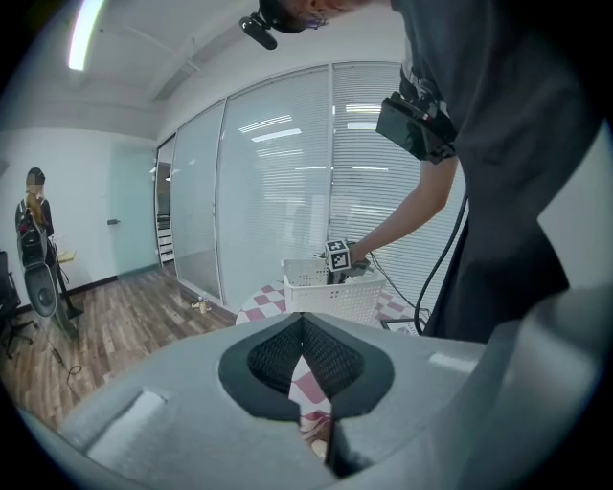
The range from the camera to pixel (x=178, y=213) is 1.603 m.
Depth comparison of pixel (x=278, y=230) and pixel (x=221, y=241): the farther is pixel (x=221, y=241).
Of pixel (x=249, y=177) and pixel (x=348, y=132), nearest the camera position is pixel (x=348, y=132).
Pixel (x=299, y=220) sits 1.043 m from the camera.
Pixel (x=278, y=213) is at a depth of 1.093 m.
